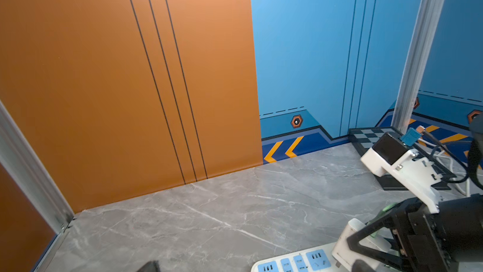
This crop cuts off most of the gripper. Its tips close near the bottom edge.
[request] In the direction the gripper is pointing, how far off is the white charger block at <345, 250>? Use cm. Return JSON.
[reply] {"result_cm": 13.6}
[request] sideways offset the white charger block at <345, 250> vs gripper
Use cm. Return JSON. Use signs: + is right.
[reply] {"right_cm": 12.8}
